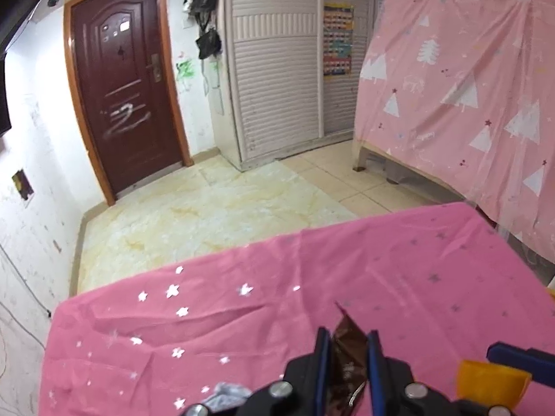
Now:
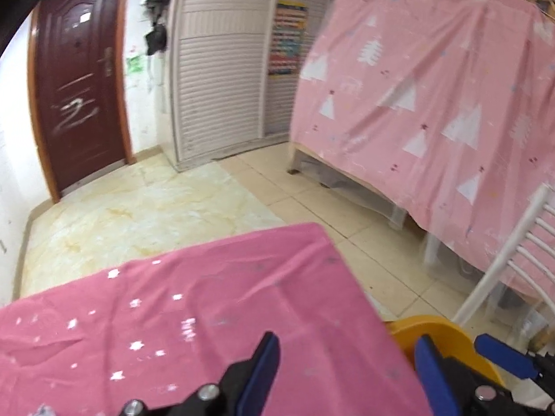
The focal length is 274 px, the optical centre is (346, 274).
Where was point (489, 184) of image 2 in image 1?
[551, 177]
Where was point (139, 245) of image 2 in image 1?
[210, 242]
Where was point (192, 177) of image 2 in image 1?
[257, 176]
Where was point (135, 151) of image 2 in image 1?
[193, 153]
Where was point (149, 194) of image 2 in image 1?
[214, 193]
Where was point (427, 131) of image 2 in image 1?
[491, 127]
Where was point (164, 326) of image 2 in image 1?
[374, 284]
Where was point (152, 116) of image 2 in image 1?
[208, 119]
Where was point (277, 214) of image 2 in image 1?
[351, 210]
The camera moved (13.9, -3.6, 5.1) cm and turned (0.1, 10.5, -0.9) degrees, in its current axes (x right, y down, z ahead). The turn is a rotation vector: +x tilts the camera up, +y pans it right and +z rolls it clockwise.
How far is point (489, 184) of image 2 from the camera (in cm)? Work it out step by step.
Match in image 1: (551, 177)
Lens distortion: too large to triangulate
Depth ≈ 106.7 cm
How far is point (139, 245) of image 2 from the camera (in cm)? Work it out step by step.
Match in image 1: (210, 242)
Lens distortion: too large to triangulate
Depth ≈ 118.5 cm
